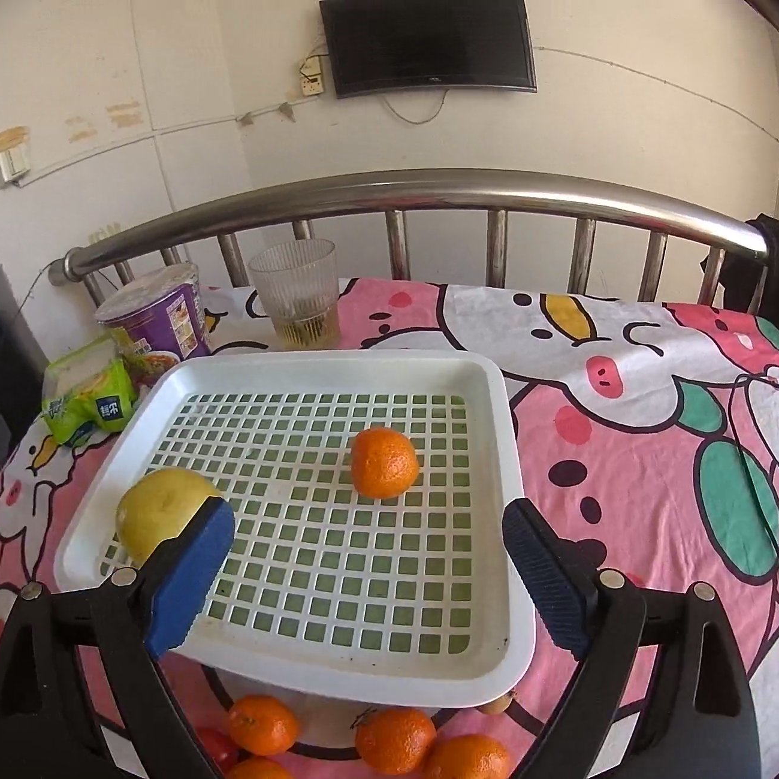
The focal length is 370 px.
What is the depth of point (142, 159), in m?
0.822
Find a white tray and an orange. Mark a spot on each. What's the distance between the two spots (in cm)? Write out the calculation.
White tray: at (494, 384), depth ≈ 26.6 cm
Orange: at (384, 463), depth ≈ 21.2 cm
Difference across the image ≈ 9.9 cm
Depth difference = 26.6 − 21.2 = 5.4 cm
Straight-line distance = √(difference across the image² + depth difference²) = √(9.9² + 5.4²) = 11.3 cm
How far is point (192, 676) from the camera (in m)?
0.161
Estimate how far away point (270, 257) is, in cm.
35.4
